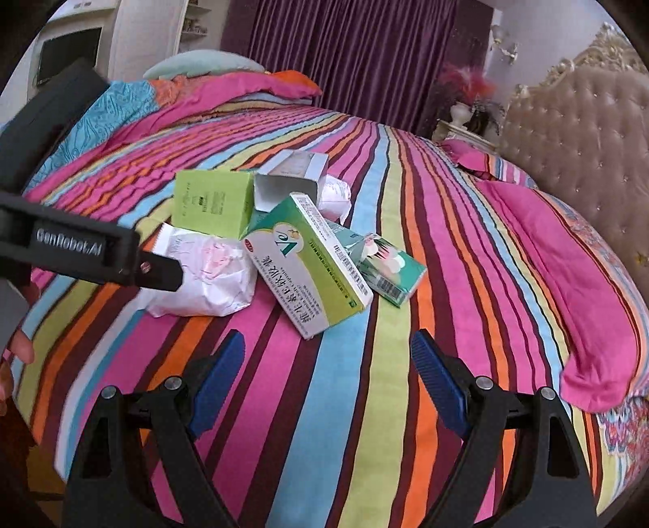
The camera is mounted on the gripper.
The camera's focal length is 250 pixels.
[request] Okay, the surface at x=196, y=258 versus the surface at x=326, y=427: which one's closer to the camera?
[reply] the surface at x=326, y=427
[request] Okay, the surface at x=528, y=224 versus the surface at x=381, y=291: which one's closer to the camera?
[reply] the surface at x=381, y=291
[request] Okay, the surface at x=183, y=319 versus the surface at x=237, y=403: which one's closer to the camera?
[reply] the surface at x=237, y=403
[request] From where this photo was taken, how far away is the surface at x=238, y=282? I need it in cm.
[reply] 15.8 centimeters
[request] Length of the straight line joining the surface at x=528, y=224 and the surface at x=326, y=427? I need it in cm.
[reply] 59.2 centimeters
